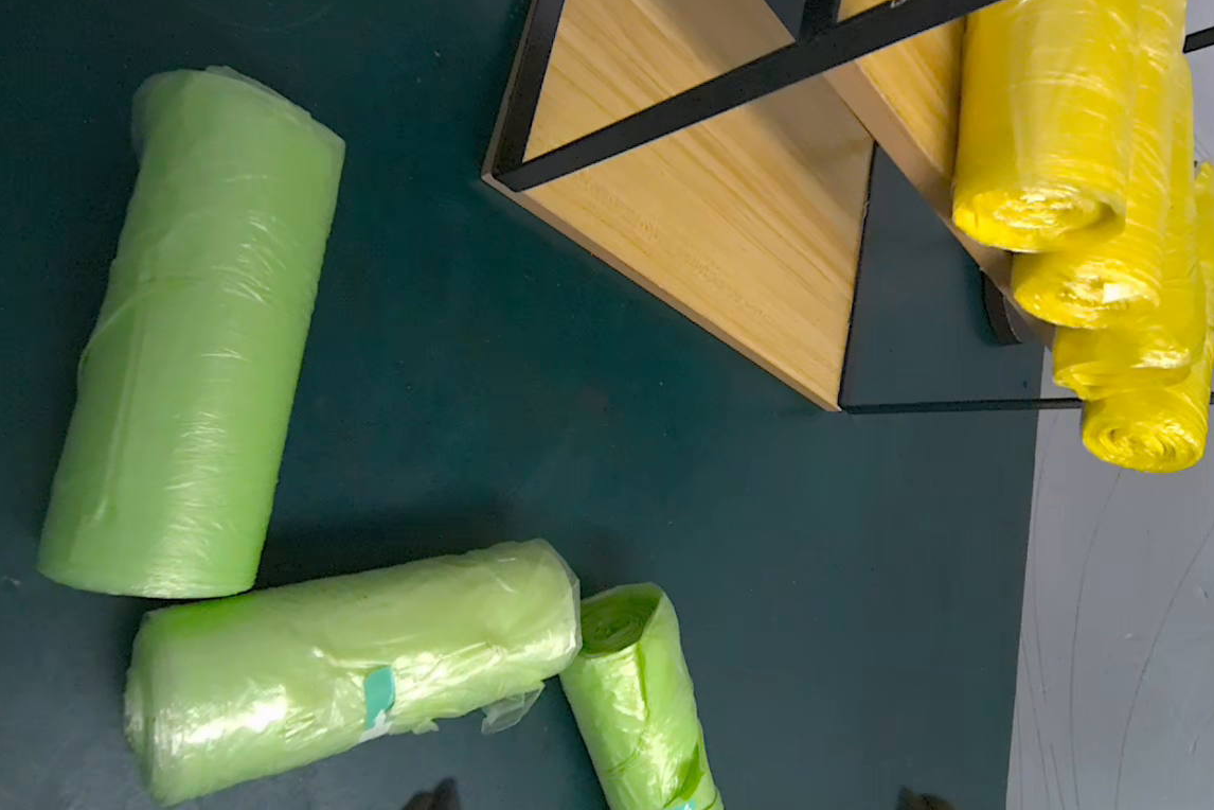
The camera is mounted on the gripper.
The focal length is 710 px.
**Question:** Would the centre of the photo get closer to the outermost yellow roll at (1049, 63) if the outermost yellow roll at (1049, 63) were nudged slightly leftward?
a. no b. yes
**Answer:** b.

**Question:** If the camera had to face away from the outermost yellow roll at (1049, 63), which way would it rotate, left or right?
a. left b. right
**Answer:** a.

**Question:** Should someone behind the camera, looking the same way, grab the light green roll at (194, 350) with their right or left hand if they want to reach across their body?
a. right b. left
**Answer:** a.

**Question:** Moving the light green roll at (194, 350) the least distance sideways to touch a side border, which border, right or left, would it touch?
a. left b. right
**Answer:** a.

